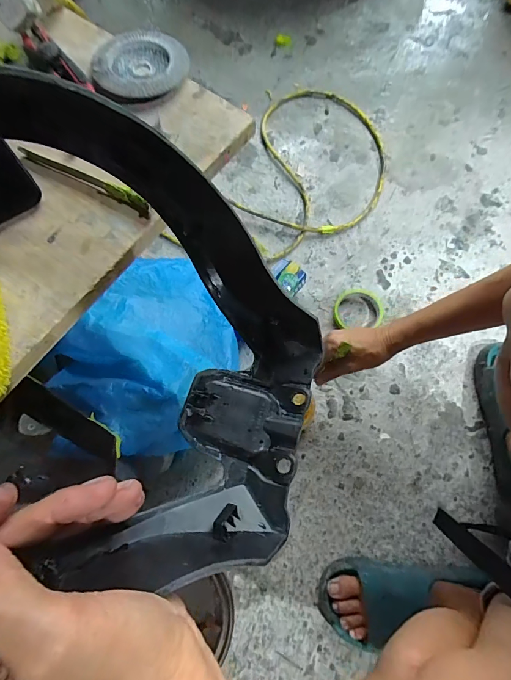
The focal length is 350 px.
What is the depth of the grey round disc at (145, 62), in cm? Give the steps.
Edge pixels: (89, 66), (190, 66)
Real size ~ 10.1 cm
Size in pixels = 190 - 89 = 101 px
Distance = focal length * real size / size in pixels = 350 * 10.1 / 101 = 35.0 cm
